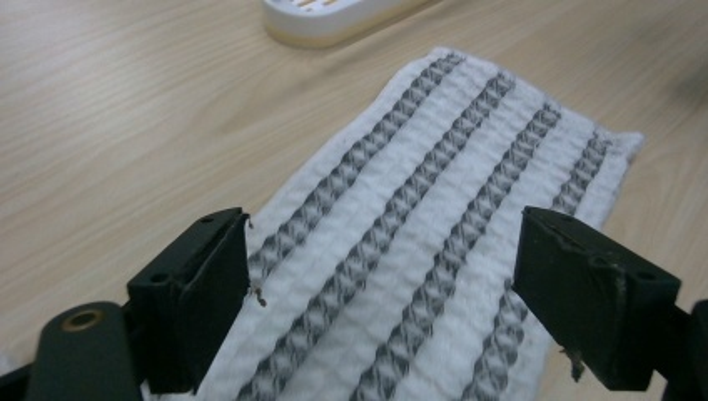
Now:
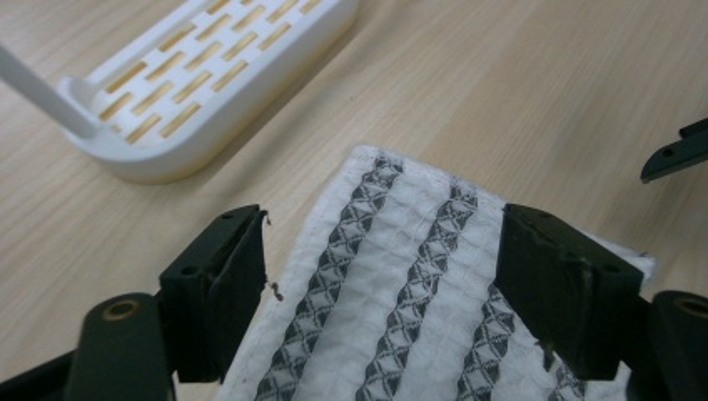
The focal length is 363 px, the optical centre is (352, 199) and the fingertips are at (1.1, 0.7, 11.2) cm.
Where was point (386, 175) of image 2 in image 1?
[452, 61]
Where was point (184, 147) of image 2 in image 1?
[334, 18]
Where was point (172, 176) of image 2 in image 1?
[315, 39]
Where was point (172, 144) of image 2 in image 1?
[327, 12]
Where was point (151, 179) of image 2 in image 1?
[298, 39]
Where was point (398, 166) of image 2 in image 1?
[462, 58]
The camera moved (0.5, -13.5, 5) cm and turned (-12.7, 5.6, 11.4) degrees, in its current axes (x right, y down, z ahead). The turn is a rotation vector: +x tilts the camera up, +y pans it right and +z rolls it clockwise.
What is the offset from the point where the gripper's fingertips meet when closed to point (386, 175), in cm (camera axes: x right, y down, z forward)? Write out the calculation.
Same point in image 1: (452, 61)
Lens distortion: small
Without the rotation = (452, 61) rotated by (12.7, -5.6, -11.4) degrees = (384, -53)
Shift in y = -53 - 175 = -228 px
Pixels from centre = -53 - 199 = -252 px
Depth = (focal length × move down - pixels from centre × move ahead) / shift = (363 × (-13.5) - (-252) × 5) / (-228) = (-4900.5 - (-1260)) / (-228) = -3640.5 / (-228) = 16.0 cm
Right of the camera = (x - centre x) × depth / focal length = (386 - 352) × 16.0 / 363 = 1.5 cm
Down from the camera = (y - centre y) × depth / focal length = (175 - 199) × 16.0 / 363 = -1.1 cm
From the fingertips = (right, down, depth) - fingertips = (1.5, -1.1, 16.0) - (1.1, 0.7, 11.2) = (0.4, -1.8, 4.8) cm
Would the fingertips close on that exact spot? no
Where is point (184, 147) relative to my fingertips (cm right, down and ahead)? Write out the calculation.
Same point in image 1: (334, 18)
Lens distortion: small
Without the rotation = (334, 18) rotated by (12.7, -5.6, -11.4) degrees = (242, -88)
Shift in y = -88 - 147 = -235 px
Pixels from centre = -88 - 199 = -287 px
Depth = (focal length × move down - pixels from centre × move ahead) / shift = (363 × (-13.5) - (-287) × 5) / (-235) = (-4900.5 - (-1435)) / (-235) = -3465.5 / (-235) = 14.7 cm
Right of the camera = (x - centre x) × depth / focal length = (184 - 352) × 14.7 / 363 = -6.8 cm
Down from the camera = (y - centre y) × depth / focal length = (147 - 199) × 14.7 / 363 = -2.1 cm
From the fingertips = (right, down, depth) - fingertips = (-6.8, -2.1, 14.7) - (1.1, 0.7, 11.2) = (-7.9, -2.8, 3.5) cm
Would the fingertips close on that exact spot? no
